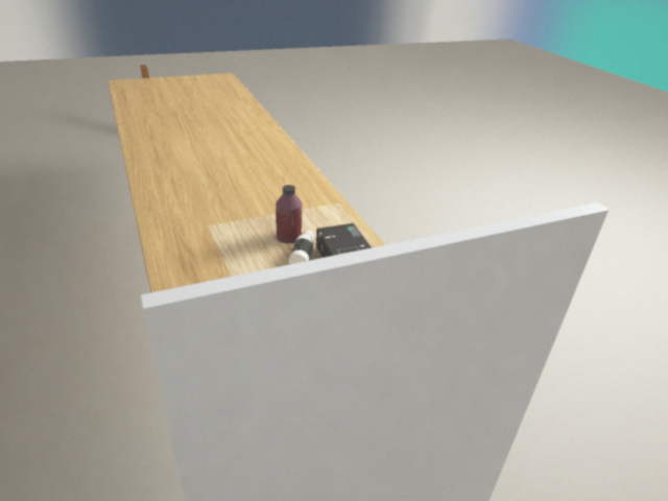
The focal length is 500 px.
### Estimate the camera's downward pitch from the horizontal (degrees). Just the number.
34

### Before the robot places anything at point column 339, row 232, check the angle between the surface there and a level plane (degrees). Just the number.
0

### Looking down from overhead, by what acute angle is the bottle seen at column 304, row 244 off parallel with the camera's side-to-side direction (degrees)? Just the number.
82

